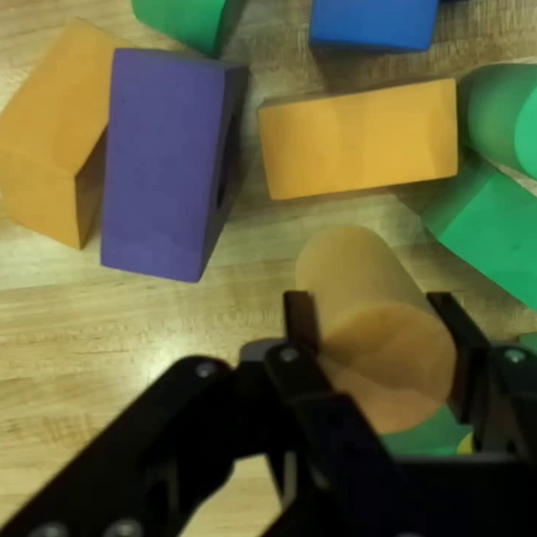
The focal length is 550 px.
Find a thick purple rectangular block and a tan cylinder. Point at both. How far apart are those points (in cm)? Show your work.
Thick purple rectangular block: at (177, 92), depth: about 17.2 cm
Tan cylinder: at (388, 353), depth: about 14.2 cm
Difference in the image plane: about 9.8 cm
Depth difference = 17.2 - 14.2 = 3.0 cm
Straight-line distance = sqrt(difference in the image plane^2 + depth difference^2) = sqrt(9.8^2 + 3.0^2) = 10.2 cm
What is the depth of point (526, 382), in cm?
11.5
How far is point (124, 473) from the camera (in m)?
0.087
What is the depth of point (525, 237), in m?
0.221
